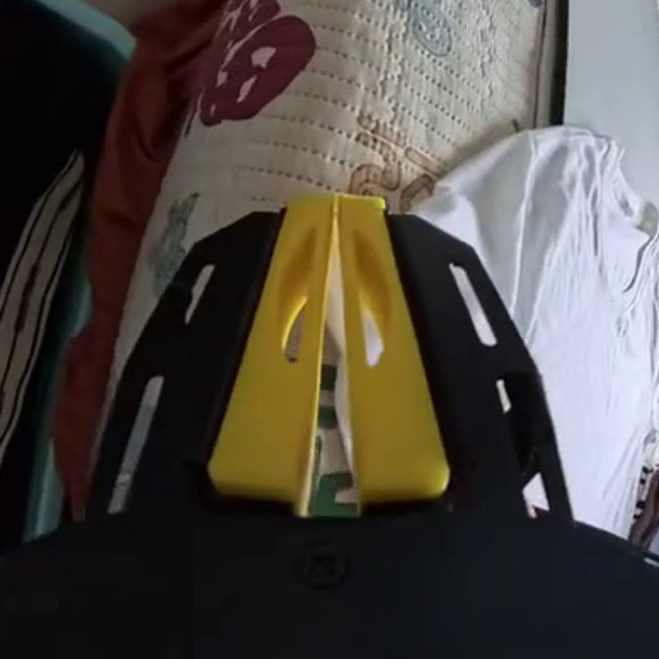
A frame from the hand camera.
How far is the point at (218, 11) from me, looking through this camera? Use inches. It's 12.3in away.
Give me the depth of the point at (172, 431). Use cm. Roughly 7.3cm from the viewpoint.
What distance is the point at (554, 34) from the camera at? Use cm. The camera is 29.0cm from the point at (554, 34).
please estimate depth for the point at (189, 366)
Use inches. Around 3.2in.
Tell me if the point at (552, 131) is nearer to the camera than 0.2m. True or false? False
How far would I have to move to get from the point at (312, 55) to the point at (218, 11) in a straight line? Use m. It's about 0.188m.
